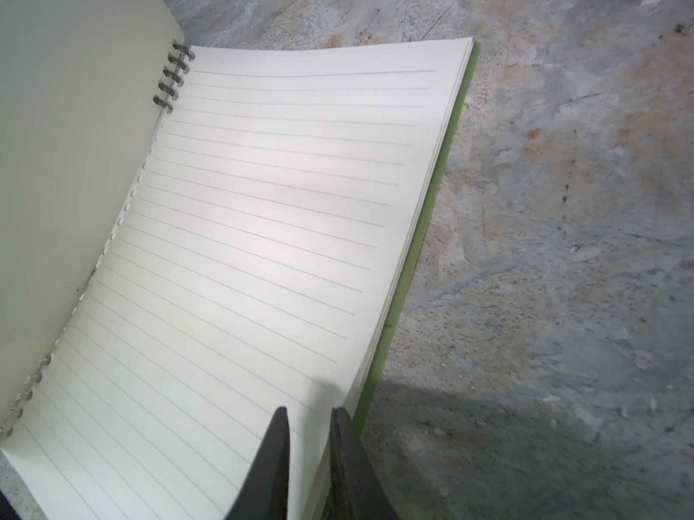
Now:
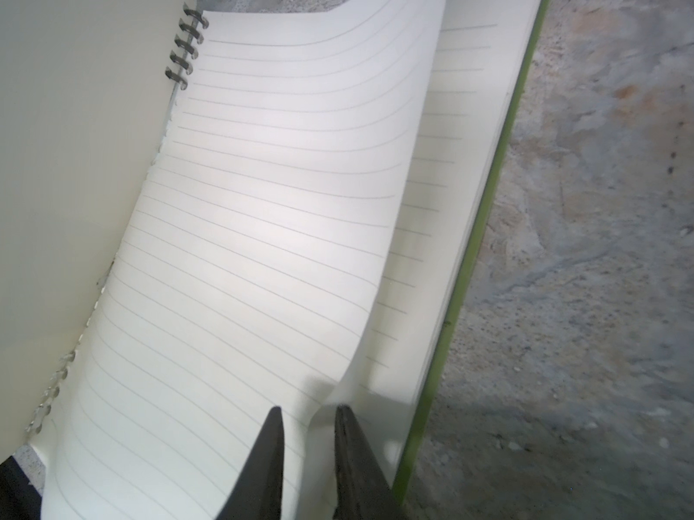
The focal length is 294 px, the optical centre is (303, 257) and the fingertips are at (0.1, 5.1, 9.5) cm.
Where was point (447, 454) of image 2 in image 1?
[385, 441]
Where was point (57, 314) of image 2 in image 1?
[34, 318]
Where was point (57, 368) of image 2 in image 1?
[31, 371]
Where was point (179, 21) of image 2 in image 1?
[168, 54]
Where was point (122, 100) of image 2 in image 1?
[108, 120]
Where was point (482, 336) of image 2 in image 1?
[416, 337]
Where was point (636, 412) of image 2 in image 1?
[533, 398]
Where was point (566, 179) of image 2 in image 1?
[487, 203]
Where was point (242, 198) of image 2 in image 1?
[225, 212]
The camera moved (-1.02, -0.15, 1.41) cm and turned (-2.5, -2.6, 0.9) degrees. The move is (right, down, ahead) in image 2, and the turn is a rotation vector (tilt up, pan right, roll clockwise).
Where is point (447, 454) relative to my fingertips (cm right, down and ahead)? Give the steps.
In image 1: (385, 441)
Lens distortion: small
With the camera's turn undone = (385, 441) rotated by (2.5, 2.6, -0.9) degrees = (400, 425)
Parallax in x = 400 - 447 = -47 px
Pixels from centre = 400 - 303 = 97 px
Depth = (focal length * move right - pixels from centre * move ahead) / parallax = (294 * (-1.02) - 97 * 1.41) / (-47) = (-299.88 - 136.77) / (-47) = -436.65 / (-47) = 9.3 cm
Right of the camera ~ 4.6 cm
Down from the camera ~ 5.8 cm
Offset = (right, down, depth) - fingertips = (4.6, 5.8, 9.3) - (0.1, 5.1, 9.5) = (4.5, 0.7, -0.2) cm
Would closing now pinch that exact spot? maybe
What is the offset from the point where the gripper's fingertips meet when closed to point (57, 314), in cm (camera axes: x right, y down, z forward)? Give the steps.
In image 1: (34, 318)
Lens distortion: small
With the camera's turn undone = (34, 318) rotated by (2.5, 2.6, -0.9) degrees = (60, 307)
Parallax in y = 307 - 314 = -7 px, too small to triangulate
Depth ~ 15.8 cm
Right of the camera ~ -13.3 cm
Down from the camera ~ 2.9 cm
Offset = (right, down, depth) - fingertips = (-13.3, 2.9, 15.8) - (0.1, 5.1, 9.5) = (-13.4, -2.2, 6.3) cm
Would closing now pinch that exact spot? no
